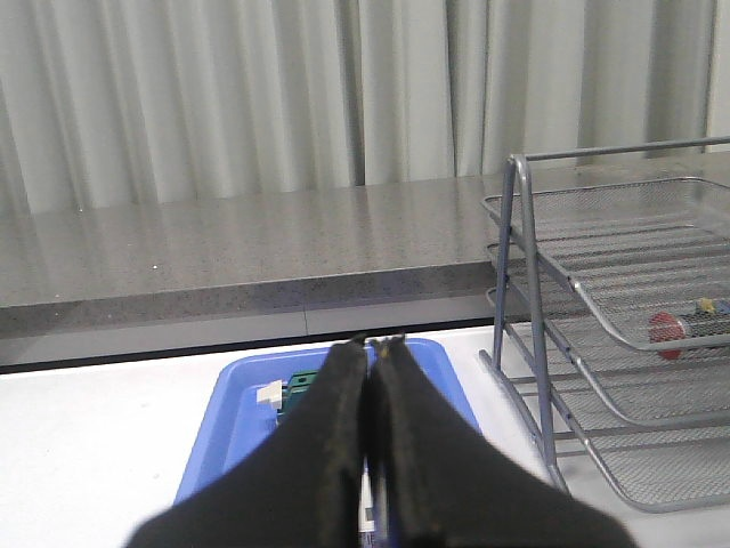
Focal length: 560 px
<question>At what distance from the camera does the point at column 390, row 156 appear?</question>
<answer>128 centimeters</answer>
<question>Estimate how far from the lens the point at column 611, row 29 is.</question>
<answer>123 centimeters</answer>
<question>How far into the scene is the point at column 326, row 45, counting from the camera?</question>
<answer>116 centimeters</answer>
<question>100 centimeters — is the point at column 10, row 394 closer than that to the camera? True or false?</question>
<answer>True</answer>
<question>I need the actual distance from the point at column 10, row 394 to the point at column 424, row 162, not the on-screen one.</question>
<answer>89 centimeters</answer>
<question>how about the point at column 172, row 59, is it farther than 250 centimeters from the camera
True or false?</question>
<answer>False</answer>
